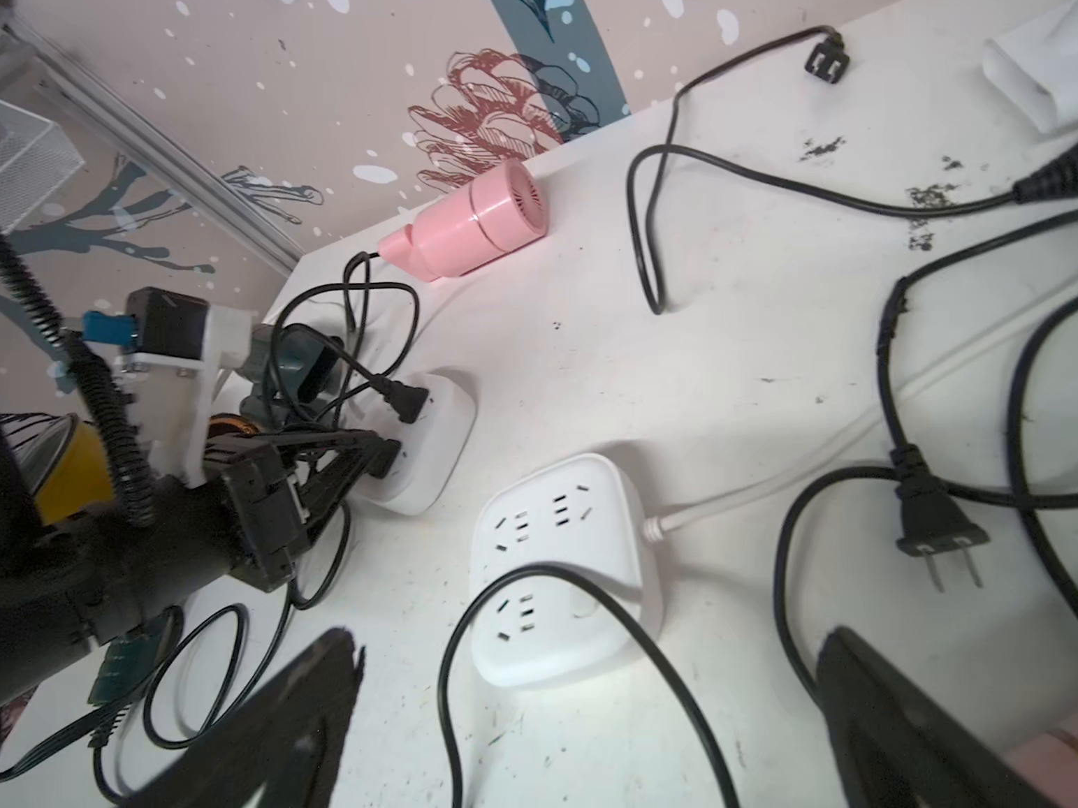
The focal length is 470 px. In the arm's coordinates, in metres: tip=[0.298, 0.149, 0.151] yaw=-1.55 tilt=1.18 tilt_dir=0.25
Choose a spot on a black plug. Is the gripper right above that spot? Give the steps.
Black plug: pixel (937, 530)
Where the gripper would land: (756, 716)
Error right in the picture ≈ 0.083 m
Error up in the picture ≈ 0.051 m
Picture right, in the arm's axes = (cos(yaw), sin(yaw)) = (cos(-1.55), sin(-1.55)) = (0.021, -1.000)
Picture up, in the arm's axes = (-sin(yaw), cos(yaw)) = (1.000, 0.021)
Move = error right · picture right + error up · picture up = 0.083 · (0.021, -1.000) + 0.051 · (1.000, 0.021) = (0.053, -0.082) m
Goal = tip + move = (0.298, 0.149) + (0.053, -0.082) = (0.351, 0.067) m
Length of the move = √(0.053² + (-0.082)²) = 0.098 m
Lined up (within 0.02 m)? 0.098 ≥ 0.02, so no
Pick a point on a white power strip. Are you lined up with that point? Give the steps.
White power strip: pixel (546, 637)
Where the gripper would land: (756, 716)
Error right in the picture ≈ -0.082 m
Error up in the picture ≈ 0.029 m
Picture right, in the arm's axes = (cos(yaw), sin(yaw)) = (cos(-1.55), sin(-1.55)) = (0.021, -1.000)
Picture up, in the arm's axes = (-sin(yaw), cos(yaw)) = (1.000, 0.021)
Move = error right · picture right + error up · picture up = -0.082 · (0.021, -1.000) + 0.029 · (1.000, 0.021) = (0.027, 0.083) m
Goal = tip + move = (0.298, 0.149) + (0.027, 0.083) = (0.325, 0.232) m
Length of the move = √(0.027² + 0.083²) = 0.087 m
Lined up (within 0.02 m)? 0.087 ≥ 0.02, so no
